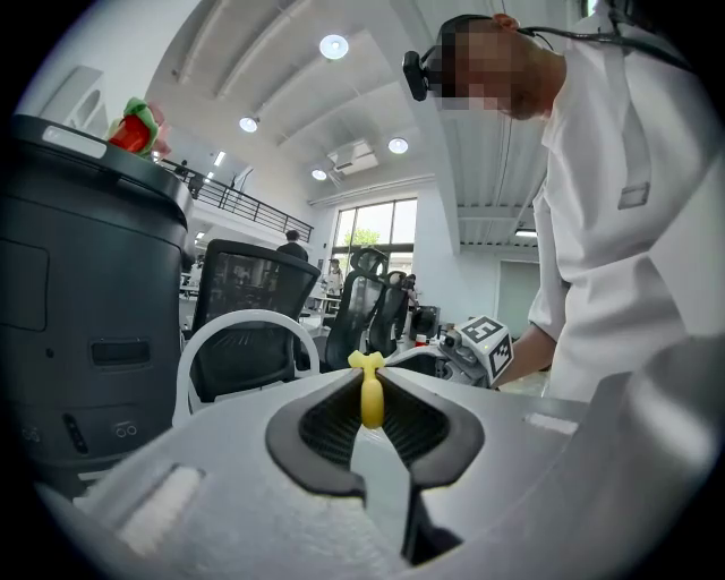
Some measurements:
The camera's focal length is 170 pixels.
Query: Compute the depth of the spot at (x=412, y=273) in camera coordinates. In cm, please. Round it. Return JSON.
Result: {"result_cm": 460}
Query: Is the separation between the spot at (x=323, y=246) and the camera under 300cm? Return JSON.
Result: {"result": false}
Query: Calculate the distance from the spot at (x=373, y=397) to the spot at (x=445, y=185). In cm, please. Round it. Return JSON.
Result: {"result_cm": 233}
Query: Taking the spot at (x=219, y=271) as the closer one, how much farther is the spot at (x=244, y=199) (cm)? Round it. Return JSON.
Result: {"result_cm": 358}
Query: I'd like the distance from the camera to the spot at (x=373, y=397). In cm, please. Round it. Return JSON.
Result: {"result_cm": 9}
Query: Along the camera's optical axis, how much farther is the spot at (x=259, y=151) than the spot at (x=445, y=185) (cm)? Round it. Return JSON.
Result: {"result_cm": 204}
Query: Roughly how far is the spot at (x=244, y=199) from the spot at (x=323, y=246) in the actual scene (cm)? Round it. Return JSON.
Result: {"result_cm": 301}
